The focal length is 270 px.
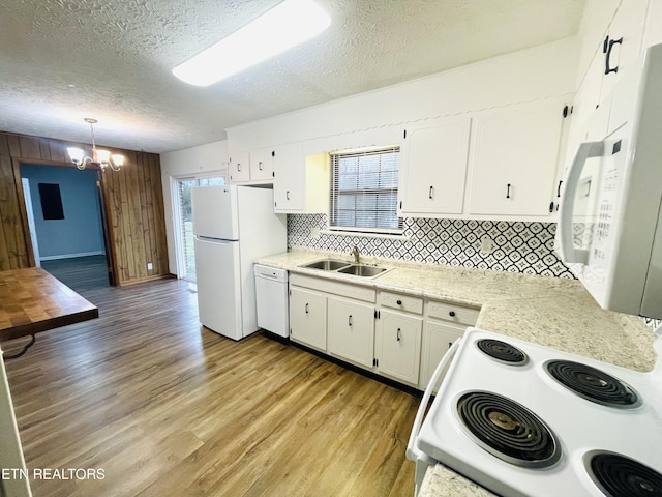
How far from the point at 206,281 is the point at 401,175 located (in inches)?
97.1

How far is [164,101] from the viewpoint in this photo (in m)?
2.60

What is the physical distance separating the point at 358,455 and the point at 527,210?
1896 mm

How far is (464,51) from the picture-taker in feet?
5.81

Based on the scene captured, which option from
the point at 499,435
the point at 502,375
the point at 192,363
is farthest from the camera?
the point at 192,363

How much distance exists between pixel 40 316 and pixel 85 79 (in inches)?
75.3

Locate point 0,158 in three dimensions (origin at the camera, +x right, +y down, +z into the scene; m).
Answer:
(-4.59, -1.24, 3.74)

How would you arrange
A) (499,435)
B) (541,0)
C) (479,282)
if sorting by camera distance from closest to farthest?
1. (499,435)
2. (541,0)
3. (479,282)

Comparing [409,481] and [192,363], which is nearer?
[409,481]

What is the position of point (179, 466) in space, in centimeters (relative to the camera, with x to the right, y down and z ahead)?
(-88, 126, 155)

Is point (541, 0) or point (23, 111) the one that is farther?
point (23, 111)

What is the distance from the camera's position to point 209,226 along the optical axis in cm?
302

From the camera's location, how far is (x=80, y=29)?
1542 millimetres

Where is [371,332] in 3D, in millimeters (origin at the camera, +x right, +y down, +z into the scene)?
(343, 707, 2256)

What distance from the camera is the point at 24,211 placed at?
13.1 feet

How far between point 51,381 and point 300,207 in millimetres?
2642

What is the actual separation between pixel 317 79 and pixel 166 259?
4997mm

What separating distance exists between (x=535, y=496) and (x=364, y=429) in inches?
59.7

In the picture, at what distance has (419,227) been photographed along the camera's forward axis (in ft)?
8.18

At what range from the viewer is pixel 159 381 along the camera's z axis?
90.1 inches

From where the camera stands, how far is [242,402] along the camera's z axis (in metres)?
2.06

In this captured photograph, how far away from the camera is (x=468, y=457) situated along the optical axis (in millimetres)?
605

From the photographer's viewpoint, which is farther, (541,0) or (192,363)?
(192,363)
